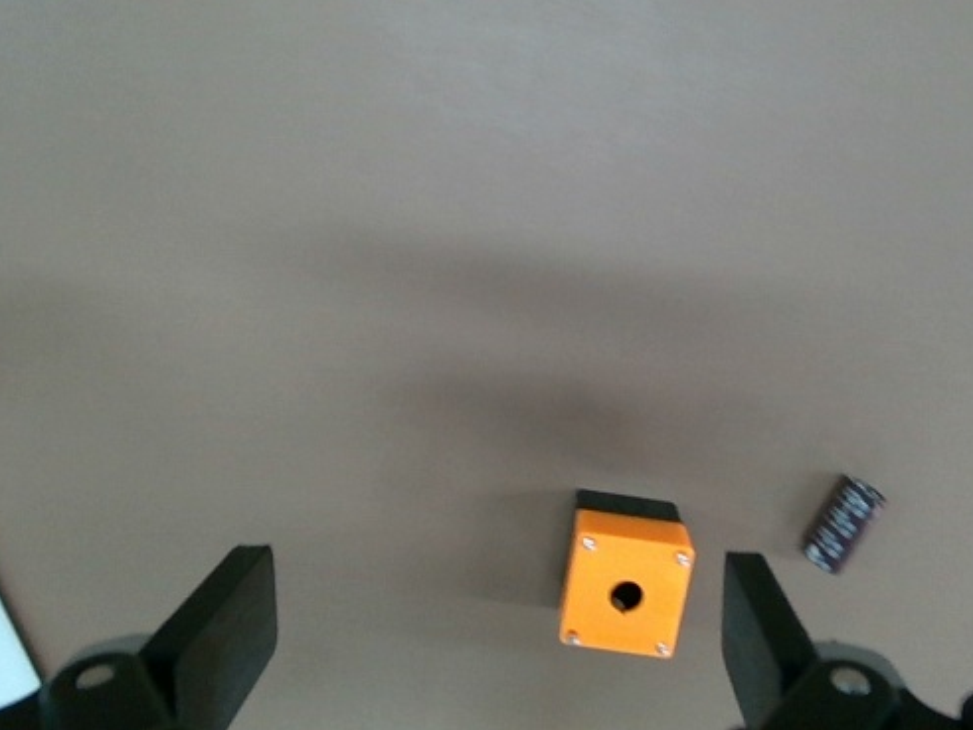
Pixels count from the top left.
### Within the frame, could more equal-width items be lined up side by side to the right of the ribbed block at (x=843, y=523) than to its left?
No

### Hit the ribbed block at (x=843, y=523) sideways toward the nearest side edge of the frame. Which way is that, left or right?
Right

